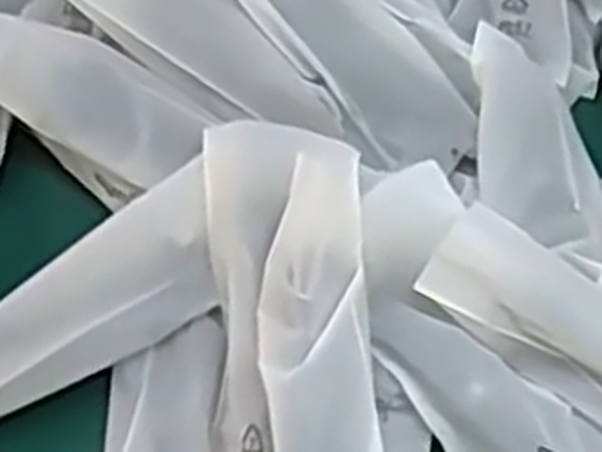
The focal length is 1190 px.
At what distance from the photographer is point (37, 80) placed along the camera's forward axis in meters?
0.502

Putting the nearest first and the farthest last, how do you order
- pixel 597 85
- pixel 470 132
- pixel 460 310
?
pixel 460 310 < pixel 470 132 < pixel 597 85

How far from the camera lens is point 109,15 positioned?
0.515m

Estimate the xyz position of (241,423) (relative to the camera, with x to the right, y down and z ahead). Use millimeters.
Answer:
(-21, 69, 415)

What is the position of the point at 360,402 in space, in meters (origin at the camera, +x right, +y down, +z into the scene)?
(0.020, 0.059, 0.397)

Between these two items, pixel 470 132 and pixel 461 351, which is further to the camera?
pixel 470 132

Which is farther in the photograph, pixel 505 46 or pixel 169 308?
pixel 505 46

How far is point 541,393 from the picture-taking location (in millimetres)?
415

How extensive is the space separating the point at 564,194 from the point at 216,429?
0.523ft

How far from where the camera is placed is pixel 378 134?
0.495 m

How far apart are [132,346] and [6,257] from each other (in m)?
0.119

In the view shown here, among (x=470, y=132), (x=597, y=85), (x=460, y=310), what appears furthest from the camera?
(x=597, y=85)

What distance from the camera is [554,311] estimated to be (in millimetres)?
406

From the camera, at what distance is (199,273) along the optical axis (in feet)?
1.487

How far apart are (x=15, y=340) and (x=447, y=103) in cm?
19.2

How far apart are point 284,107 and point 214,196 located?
0.052 metres

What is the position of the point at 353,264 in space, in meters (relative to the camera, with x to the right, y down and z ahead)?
(0.018, 0.014, 0.414)

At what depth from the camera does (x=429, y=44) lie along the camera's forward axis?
19.32 inches

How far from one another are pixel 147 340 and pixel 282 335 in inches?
2.95

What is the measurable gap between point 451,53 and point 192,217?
0.418 feet

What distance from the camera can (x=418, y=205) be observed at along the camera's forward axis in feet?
1.464

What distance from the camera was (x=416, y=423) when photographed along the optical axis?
1.425ft
